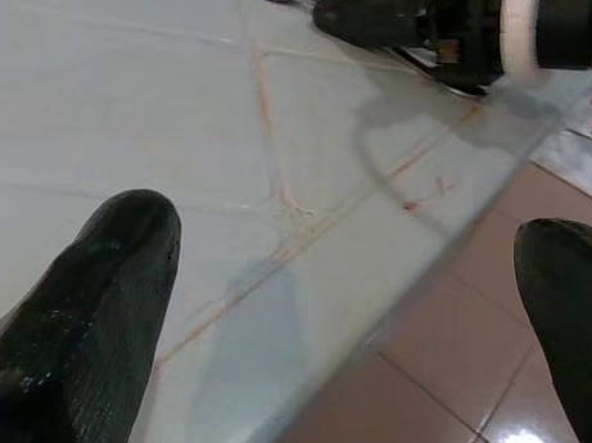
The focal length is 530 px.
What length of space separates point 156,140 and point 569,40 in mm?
155

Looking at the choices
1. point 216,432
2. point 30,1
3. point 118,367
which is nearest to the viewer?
point 118,367

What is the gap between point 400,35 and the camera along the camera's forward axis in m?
0.231

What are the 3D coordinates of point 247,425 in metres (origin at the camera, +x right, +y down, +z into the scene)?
(-0.011, 0.048, 0.125)

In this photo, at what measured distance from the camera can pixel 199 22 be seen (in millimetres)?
249

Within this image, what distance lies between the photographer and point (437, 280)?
0.180 meters

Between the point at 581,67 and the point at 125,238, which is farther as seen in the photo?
the point at 581,67

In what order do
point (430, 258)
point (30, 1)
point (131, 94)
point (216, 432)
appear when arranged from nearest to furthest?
point (216, 432), point (430, 258), point (131, 94), point (30, 1)

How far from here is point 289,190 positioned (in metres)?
0.182

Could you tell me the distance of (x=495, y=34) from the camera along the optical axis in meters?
0.204

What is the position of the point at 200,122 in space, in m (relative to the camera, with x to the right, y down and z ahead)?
(-0.036, -0.037, 0.197)

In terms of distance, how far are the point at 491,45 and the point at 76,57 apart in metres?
0.171

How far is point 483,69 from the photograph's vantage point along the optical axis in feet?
0.708

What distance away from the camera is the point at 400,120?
221 mm

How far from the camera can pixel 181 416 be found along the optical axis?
12.3cm

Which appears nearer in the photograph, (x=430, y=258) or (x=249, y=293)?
(x=249, y=293)

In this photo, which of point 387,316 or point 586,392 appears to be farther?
point 387,316

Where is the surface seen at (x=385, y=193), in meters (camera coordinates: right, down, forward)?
(0.033, -0.010, 0.190)

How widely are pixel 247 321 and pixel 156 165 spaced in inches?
2.62

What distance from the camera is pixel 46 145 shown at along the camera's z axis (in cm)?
17.5

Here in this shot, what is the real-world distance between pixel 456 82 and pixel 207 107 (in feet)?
0.374

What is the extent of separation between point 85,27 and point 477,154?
0.587 ft

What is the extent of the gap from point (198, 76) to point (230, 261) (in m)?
0.097
